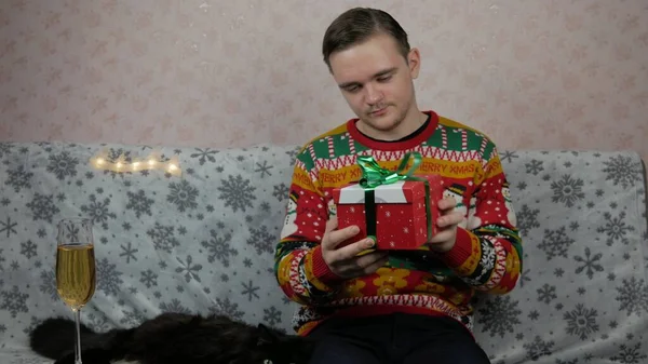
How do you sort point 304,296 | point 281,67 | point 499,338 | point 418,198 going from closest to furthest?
1. point 418,198
2. point 304,296
3. point 499,338
4. point 281,67

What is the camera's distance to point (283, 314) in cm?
210

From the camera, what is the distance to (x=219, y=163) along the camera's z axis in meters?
2.17

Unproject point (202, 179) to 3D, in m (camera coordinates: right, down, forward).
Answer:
(-0.32, -0.01, 2.16)

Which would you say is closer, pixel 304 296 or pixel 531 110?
pixel 304 296

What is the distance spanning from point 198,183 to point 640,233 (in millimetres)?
1124

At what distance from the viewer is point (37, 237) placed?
2.23 metres

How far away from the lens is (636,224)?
6.51ft

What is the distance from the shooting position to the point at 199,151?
86.7 inches

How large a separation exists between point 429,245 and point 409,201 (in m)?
0.19

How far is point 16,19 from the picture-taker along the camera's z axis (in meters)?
2.58

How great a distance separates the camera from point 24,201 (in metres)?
2.24

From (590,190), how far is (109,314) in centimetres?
127

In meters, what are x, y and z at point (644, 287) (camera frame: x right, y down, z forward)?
(0.77, 0.25, 1.96)

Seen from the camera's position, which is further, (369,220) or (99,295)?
(99,295)

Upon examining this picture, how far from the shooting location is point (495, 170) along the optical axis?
1.71 m

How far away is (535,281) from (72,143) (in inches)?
51.3

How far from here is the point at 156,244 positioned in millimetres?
2162

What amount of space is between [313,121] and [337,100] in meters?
0.09

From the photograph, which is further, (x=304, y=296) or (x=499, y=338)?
(x=499, y=338)

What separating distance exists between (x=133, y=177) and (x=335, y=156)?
71 centimetres

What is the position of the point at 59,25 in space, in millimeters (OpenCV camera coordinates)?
(-822, -487, 2541)

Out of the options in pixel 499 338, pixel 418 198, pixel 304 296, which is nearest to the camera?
pixel 418 198
